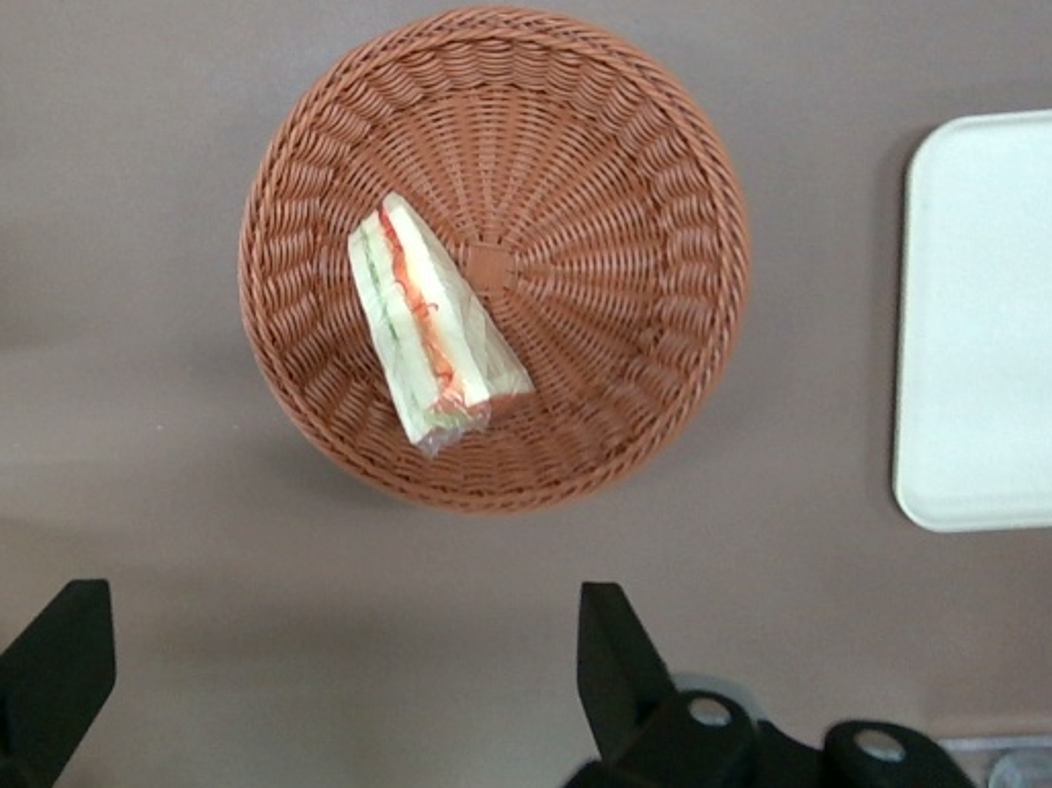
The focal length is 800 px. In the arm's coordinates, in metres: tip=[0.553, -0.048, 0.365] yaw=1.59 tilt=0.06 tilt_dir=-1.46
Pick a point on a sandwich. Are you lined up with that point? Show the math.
Sandwich: pixel (426, 334)
Going straight down, the gripper lands at: (413, 356)
Gap right in the image ≈ 0.006 m
Gap up in the image ≈ 0.011 m
Image right, in the arm's axes = (cos(yaw), sin(yaw)) = (cos(1.59), sin(1.59)) = (-0.019, 1.000)
Image up, in the arm's axes = (-sin(yaw), cos(yaw)) = (-1.000, -0.019)
Move = gap right × image right + gap up × image up = 0.006 × (-0.019, 1.000) + 0.011 × (-1.000, -0.019) = (-0.011, 0.006) m
New position = tip + move = (0.553, -0.048) + (-0.011, 0.006) = (0.542, -0.042) m
Distance to move = √((-0.011)² + 0.006²) = 0.013 m
Lined up (within 0.02 m)? 0.013 < 0.02, so yes
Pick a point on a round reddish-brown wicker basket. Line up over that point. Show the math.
Round reddish-brown wicker basket: pixel (610, 166)
Going straight down, the gripper lands at: (413, 356)
Gap right in the image ≈ 0.116 m
Gap up in the image ≈ 0.100 m
Image right, in the arm's axes = (cos(yaw), sin(yaw)) = (cos(1.59), sin(1.59)) = (-0.019, 1.000)
Image up, in the arm's axes = (-sin(yaw), cos(yaw)) = (-1.000, -0.019)
Move = gap right × image right + gap up × image up = 0.116 × (-0.019, 1.000) + 0.100 × (-1.000, -0.019) = (-0.102, 0.114) m
New position = tip + move = (0.553, -0.048) + (-0.102, 0.114) = (0.451, 0.066) m
Distance to move = √((-0.102)² + 0.114²) = 0.153 m
Lined up before moving (within 0.02 m)? 0.153 ≥ 0.02, so no
